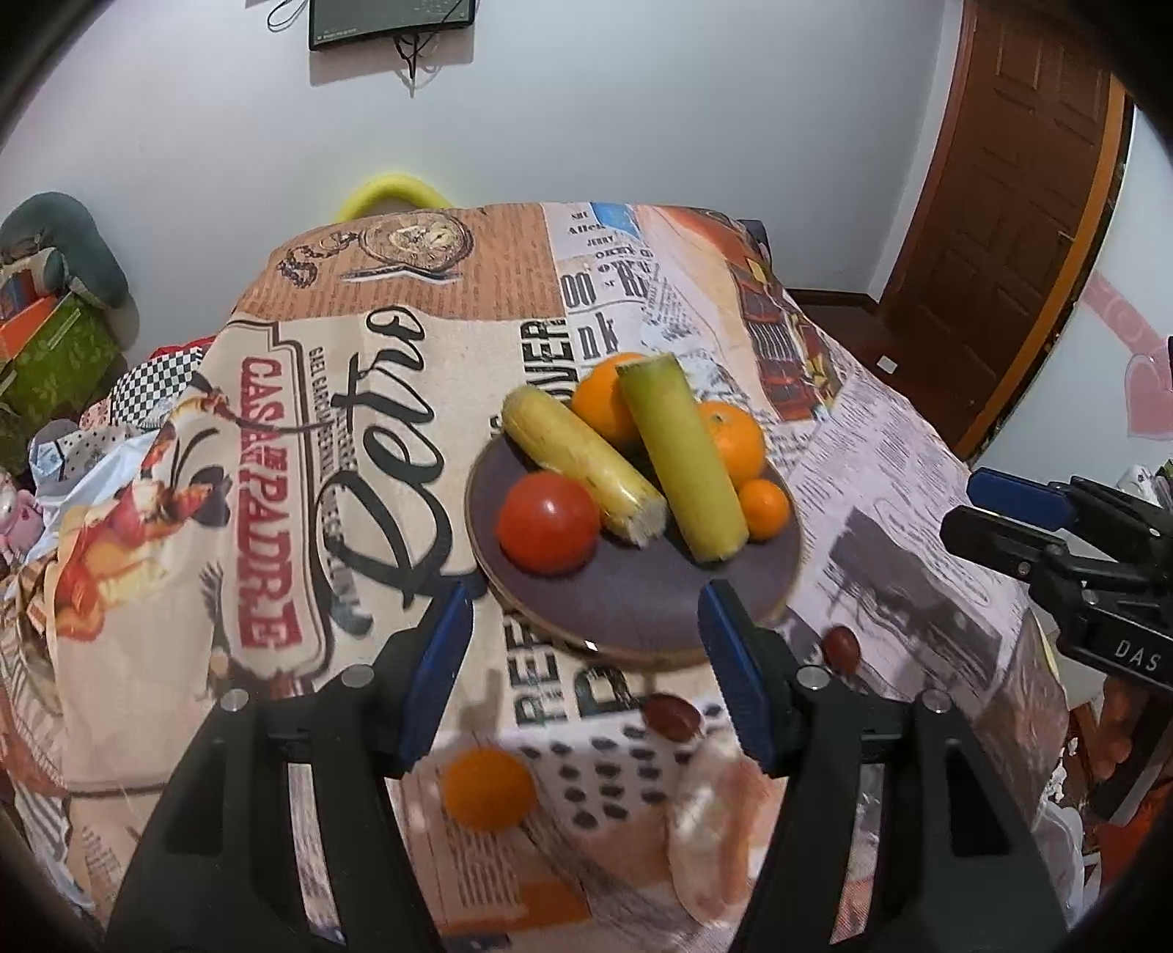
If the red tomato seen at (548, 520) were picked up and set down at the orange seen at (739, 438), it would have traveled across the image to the right.
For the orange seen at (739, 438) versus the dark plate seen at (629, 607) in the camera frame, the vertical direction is up.
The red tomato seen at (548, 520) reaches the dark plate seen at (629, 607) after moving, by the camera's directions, 39 millimetres right, 45 millimetres down and 14 millimetres forward.
